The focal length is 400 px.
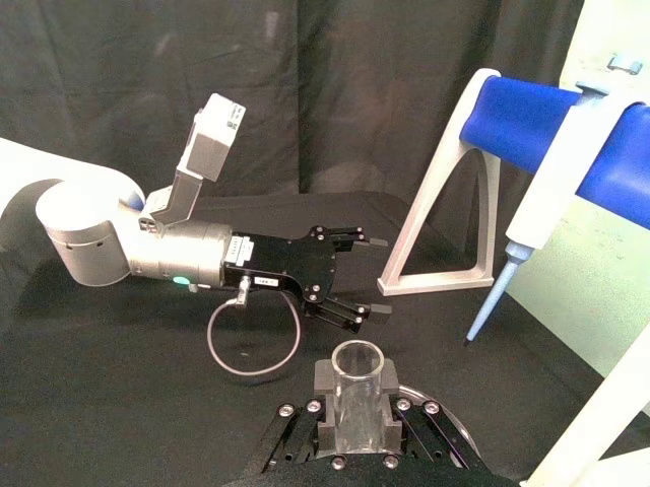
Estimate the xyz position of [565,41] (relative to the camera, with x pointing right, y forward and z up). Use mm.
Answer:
(421, 692, 356)

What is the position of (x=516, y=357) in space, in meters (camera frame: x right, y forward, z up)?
(0.213, 0.442, -0.126)

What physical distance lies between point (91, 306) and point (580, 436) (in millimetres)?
481

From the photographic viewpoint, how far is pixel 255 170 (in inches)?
30.07

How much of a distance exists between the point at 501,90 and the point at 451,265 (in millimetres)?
283

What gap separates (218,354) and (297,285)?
0.412 ft

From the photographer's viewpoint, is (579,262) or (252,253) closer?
(252,253)

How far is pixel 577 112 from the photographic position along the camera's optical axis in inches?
10.60

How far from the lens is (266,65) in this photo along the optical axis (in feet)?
2.188

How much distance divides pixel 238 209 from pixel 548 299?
666 mm

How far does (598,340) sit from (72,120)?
1.011 meters

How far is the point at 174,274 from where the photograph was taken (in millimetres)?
341

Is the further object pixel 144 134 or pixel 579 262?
pixel 579 262

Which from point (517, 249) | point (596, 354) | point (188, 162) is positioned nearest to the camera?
point (188, 162)

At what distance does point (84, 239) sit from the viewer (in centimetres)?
31.7

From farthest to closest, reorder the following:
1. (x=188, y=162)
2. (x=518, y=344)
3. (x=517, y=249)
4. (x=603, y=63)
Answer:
1. (x=603, y=63)
2. (x=518, y=344)
3. (x=517, y=249)
4. (x=188, y=162)

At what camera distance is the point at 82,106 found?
64.9 centimetres

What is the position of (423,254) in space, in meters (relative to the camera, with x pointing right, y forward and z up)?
(0.154, 0.624, -0.015)

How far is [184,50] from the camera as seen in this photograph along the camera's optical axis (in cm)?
63.3

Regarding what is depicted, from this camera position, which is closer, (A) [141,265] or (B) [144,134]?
(A) [141,265]

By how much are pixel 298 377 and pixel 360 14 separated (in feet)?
1.963

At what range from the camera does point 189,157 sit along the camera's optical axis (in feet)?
0.845

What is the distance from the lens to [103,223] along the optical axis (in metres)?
0.317
